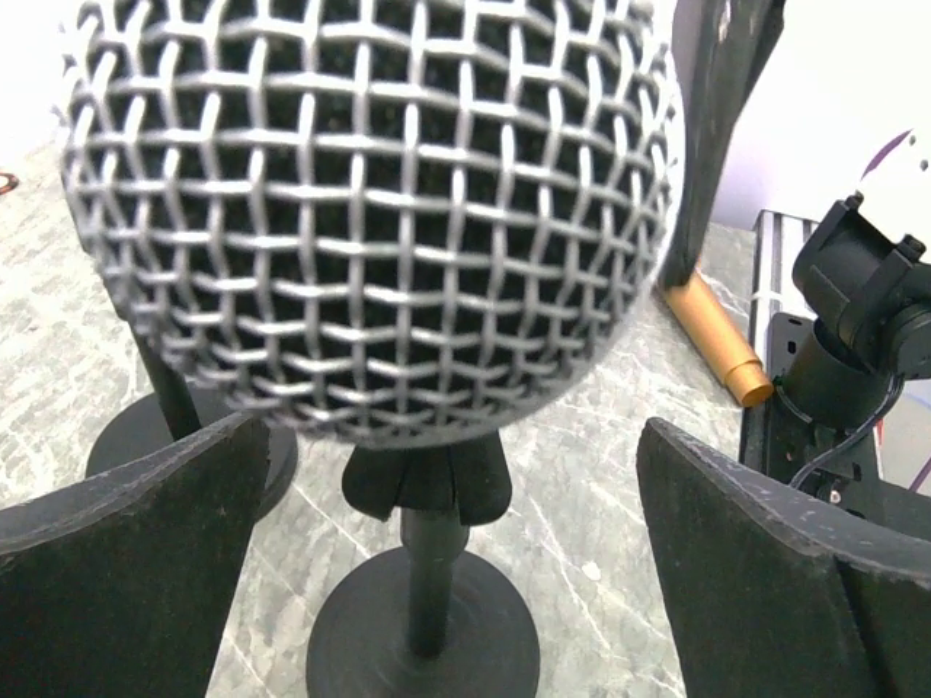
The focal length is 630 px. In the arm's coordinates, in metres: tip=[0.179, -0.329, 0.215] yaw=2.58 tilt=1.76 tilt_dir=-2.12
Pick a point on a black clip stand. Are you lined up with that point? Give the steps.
Black clip stand: at (422, 628)
Where the gripper would land if it went straight down: below the picture
Offset right in the picture ≈ -0.007 m
Offset up in the picture ≈ 0.025 m
Picture right, in the arm's axes = (cos(yaw), sin(yaw)) = (cos(2.58), sin(2.58)) = (-0.846, 0.533)
Picture up, in the arm's axes = (-sin(yaw), cos(yaw)) = (-0.533, -0.846)
Move = offset right × picture right + offset up × picture up = -0.007 × (-0.846, 0.533) + 0.025 × (-0.533, -0.846) = (-0.007, -0.025) m
New position = tip + move = (0.179, -0.329) + (-0.007, -0.025) = (0.172, -0.354) m
Length of the move = √((-0.007)² + (-0.025)²) = 0.026 m
Lined up (within 0.02 m)? 0.026 ≥ 0.02, so no
